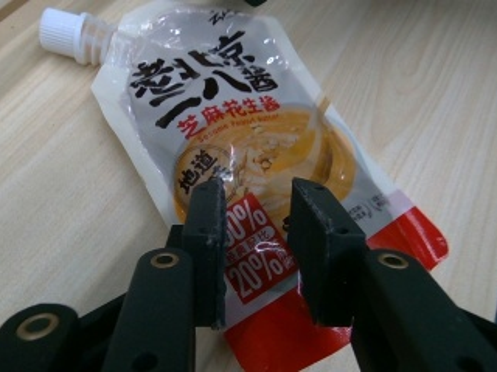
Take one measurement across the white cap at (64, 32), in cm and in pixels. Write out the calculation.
Real size ≈ 1.7 cm
Opposite edges: (40, 27), (80, 36)
Apparent size = √((80 − 40)² + (36 − 27)²) = 41 px
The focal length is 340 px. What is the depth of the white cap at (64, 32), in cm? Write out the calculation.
Distance from the camera = focal length × real size ÷ apparent size = 340 × 1.7 ÷ 41 = 14.1 cm
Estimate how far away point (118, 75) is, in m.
0.141
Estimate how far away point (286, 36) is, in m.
0.162
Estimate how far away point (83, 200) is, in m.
0.128
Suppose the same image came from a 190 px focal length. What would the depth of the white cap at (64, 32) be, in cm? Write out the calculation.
Distance from the camera = focal length × real size ÷ apparent size = 190 × 1.7 ÷ 41 = 7.9 cm
